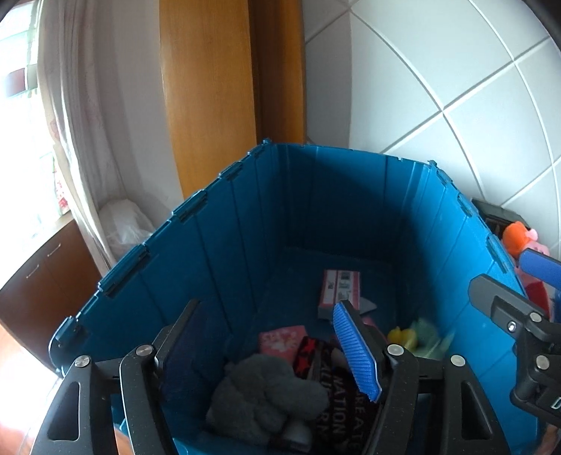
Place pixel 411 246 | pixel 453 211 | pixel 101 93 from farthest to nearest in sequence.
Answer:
pixel 101 93
pixel 411 246
pixel 453 211

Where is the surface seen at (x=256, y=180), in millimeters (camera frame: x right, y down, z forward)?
(-45, -92, 440)

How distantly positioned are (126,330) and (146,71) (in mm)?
1061

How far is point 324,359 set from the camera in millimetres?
314

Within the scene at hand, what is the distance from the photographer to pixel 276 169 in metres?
0.540

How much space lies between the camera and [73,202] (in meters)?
0.733

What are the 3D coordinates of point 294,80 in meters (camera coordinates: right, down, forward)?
(0.040, -0.394, 0.525)

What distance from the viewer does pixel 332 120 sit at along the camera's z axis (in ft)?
2.154

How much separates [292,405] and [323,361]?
0.099 metres

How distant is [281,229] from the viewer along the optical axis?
60.9 cm

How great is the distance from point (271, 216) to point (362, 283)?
28.4cm

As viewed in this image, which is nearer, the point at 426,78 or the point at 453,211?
the point at 453,211

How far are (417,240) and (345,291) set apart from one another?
20.1 centimetres

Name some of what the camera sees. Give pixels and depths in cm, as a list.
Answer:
- blue crate (215, 249): 31.0 cm

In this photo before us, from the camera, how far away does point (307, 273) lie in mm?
584

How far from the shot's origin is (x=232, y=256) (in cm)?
36.3

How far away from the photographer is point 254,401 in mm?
229

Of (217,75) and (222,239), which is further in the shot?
(217,75)
